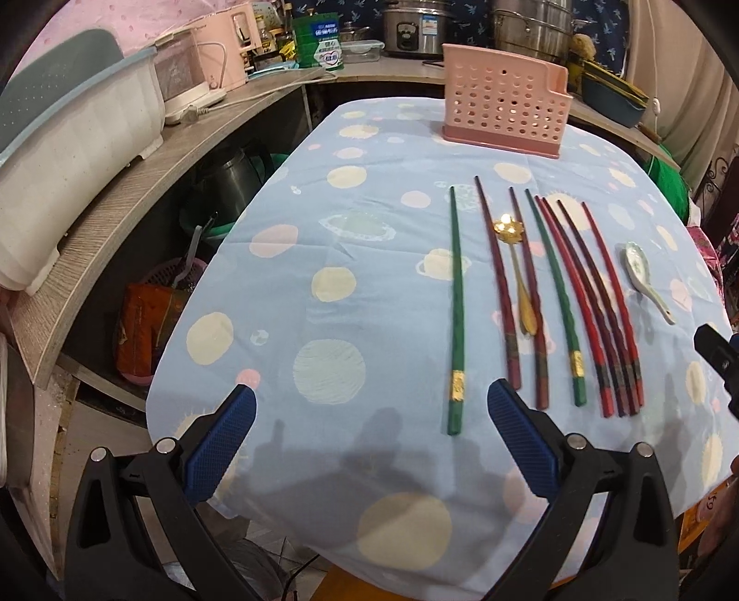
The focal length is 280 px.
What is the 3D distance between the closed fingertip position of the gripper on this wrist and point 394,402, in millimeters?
47

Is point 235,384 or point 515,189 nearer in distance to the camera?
point 235,384

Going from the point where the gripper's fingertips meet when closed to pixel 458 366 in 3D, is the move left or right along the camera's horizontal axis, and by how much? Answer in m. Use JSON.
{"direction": "right", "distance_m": 0.057}

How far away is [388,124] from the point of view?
1.306ft

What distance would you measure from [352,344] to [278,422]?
0.235 ft

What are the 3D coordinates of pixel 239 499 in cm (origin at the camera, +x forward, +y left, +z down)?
(13.2, 8.2, 12.5)

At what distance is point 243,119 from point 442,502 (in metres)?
0.512

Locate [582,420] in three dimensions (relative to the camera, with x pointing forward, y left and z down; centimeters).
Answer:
(13.9, -14.4, 8.2)

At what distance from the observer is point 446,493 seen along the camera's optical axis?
0.130 m

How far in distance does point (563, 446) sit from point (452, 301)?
14.8cm

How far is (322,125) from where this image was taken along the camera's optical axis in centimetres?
42.6

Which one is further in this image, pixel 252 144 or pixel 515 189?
pixel 252 144

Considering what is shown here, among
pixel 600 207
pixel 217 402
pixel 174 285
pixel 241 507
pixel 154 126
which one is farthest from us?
pixel 174 285

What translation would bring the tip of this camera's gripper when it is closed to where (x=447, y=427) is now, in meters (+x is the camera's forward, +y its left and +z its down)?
(0.022, -0.046, 0.041)

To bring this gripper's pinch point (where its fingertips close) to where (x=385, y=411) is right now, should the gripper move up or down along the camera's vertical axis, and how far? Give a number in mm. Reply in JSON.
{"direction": "down", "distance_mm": 32}

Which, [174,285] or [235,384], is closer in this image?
[235,384]

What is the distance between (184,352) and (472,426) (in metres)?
0.220

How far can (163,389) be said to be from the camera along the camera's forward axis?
0.579 ft

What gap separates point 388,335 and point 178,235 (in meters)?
0.675

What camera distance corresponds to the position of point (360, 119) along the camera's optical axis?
16.69 inches

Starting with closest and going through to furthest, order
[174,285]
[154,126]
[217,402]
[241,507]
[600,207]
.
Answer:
[241,507] < [217,402] < [600,207] < [154,126] < [174,285]

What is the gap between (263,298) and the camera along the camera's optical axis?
21.7cm

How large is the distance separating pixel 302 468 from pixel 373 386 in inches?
2.68

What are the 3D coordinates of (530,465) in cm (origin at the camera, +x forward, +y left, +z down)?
(6.8, -5.1, 5.2)

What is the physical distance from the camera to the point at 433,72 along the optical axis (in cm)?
53.4

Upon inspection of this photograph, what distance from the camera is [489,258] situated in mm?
222

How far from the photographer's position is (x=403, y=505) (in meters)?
0.129
